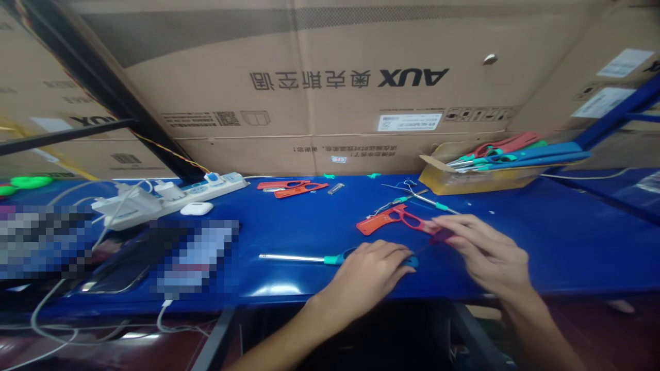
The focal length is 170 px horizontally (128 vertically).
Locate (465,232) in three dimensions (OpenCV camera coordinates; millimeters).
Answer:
(143, 68, 181)

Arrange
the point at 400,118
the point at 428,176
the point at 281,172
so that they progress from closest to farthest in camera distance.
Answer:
the point at 400,118, the point at 428,176, the point at 281,172

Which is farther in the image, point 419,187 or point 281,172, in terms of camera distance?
point 281,172

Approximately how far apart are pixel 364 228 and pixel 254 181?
0.375 meters

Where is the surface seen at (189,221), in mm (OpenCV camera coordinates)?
(-327, 105, 370)

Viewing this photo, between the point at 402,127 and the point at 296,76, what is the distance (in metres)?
0.272

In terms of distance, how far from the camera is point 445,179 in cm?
41.6

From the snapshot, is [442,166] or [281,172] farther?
[281,172]

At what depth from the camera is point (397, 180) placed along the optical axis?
1.685ft

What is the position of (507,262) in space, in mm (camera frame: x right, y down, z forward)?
(182, 108, 177)

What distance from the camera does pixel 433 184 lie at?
0.448 meters

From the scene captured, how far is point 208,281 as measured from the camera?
0.293 meters

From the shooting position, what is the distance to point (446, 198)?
0.452m

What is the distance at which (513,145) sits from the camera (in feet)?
1.330

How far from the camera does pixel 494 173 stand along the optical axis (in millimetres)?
401

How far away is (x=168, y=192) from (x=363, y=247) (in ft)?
1.546

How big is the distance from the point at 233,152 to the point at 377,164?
0.419m

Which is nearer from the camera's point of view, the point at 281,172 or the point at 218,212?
the point at 218,212

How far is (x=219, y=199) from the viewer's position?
43.0 centimetres

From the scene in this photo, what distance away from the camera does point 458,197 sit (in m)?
0.456

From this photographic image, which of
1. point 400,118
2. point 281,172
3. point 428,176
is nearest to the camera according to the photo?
point 400,118

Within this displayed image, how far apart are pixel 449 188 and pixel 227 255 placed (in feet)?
1.748

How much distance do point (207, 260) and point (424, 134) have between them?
0.598m
